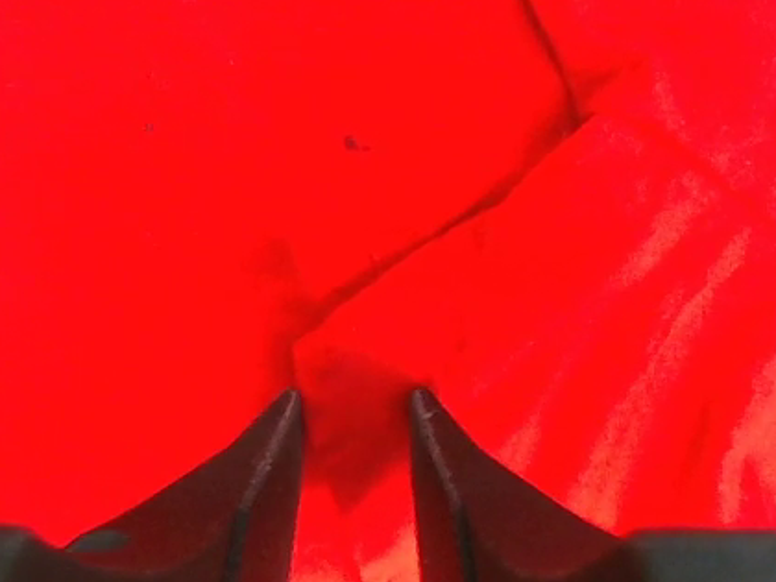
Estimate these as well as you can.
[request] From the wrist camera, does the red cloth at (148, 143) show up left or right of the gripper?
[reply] left
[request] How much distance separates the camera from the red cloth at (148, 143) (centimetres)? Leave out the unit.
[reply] 12.6
